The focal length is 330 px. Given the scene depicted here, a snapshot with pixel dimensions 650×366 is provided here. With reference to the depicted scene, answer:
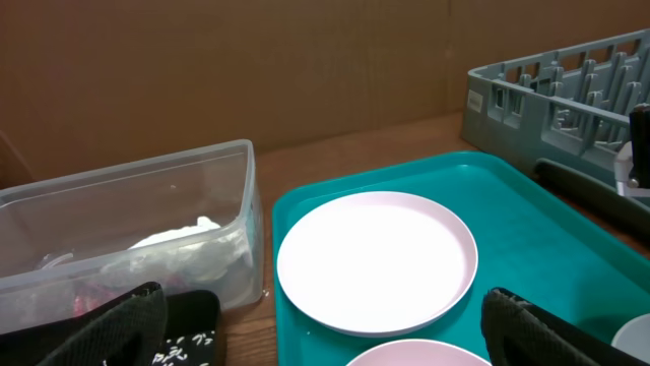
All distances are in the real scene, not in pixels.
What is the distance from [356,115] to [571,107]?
13.27 inches

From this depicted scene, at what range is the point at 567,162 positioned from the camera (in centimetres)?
35.6

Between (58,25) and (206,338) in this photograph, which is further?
(58,25)

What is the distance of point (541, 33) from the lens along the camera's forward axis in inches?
22.92

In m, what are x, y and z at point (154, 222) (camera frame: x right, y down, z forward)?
(-0.225, 0.050, 0.432)

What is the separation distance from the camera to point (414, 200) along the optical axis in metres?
0.37

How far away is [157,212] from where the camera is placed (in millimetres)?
427

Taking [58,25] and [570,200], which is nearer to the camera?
[570,200]

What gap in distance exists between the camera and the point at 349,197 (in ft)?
1.29

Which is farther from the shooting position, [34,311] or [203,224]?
[203,224]

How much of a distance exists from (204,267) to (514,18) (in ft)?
2.05

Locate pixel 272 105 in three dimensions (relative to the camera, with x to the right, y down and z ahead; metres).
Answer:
(-0.094, -0.138, 0.580)

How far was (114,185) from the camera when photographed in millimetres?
402

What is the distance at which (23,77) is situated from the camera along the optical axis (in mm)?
520

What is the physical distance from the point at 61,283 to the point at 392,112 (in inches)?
20.92

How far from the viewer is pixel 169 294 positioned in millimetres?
275

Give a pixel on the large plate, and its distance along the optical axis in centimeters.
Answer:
[376, 258], 32.8 centimeters

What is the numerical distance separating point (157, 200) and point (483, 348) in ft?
1.28
